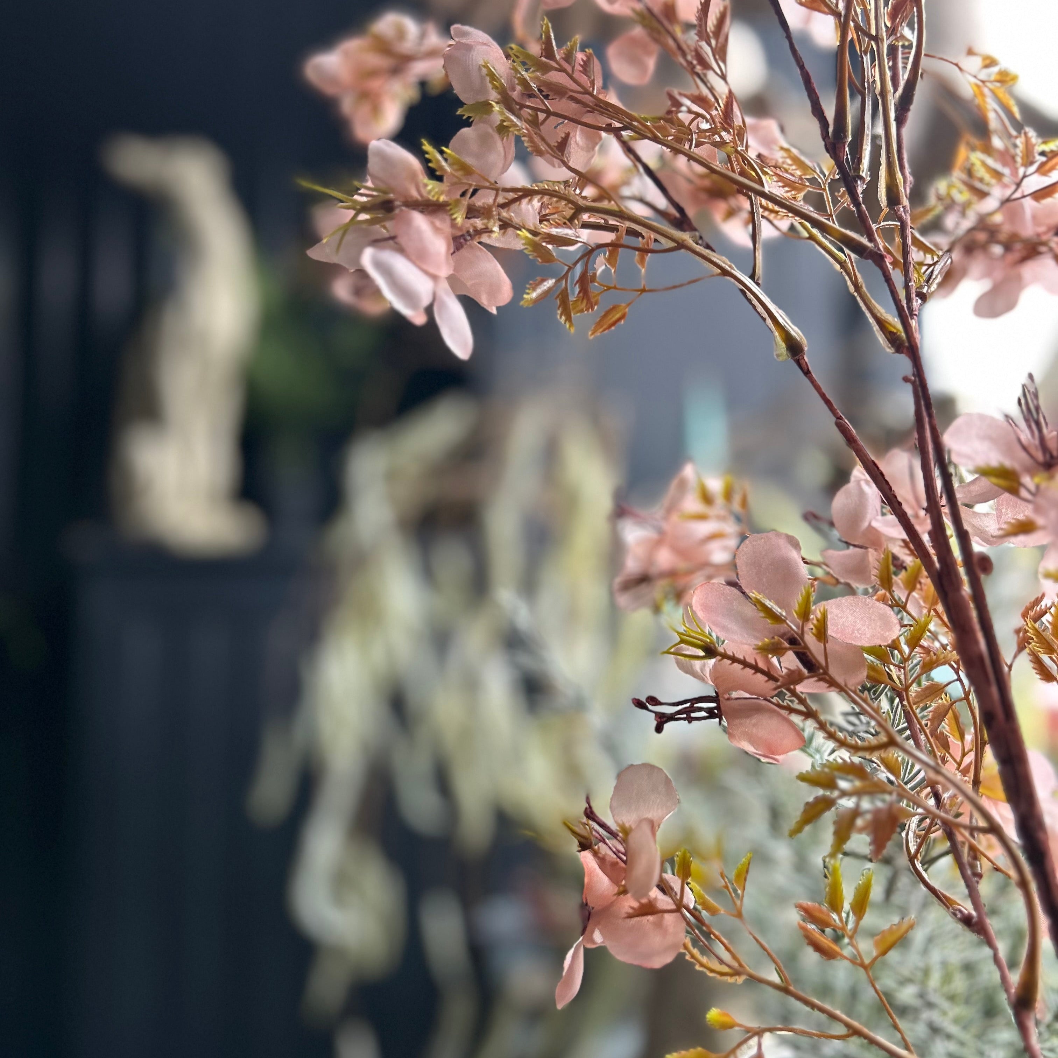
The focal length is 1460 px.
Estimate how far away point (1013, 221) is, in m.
0.428
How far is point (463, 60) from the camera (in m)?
0.413
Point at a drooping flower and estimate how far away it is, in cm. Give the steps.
Location: (628, 882)
Endpoints: (561, 1007), (652, 764)
Size in pixels = sqrt((652 - 561)^2 + (1007 - 764)^2) = 259 px
Real size ≈ 7.3 cm
Depth = focal length * real size / size in pixels = 1460 * 7.3 / 259 = 41.2 cm
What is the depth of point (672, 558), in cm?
47.0
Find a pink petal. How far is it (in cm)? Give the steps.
Location: (641, 931)
Endpoints: (592, 922), (682, 938)
Size in pixels = sqrt((682 - 592)^2 + (938 - 922)^2) = 91 px
Real size ≈ 2.6 cm
Depth = focal length * real size / size in pixels = 1460 * 2.6 / 91 = 41.7 cm
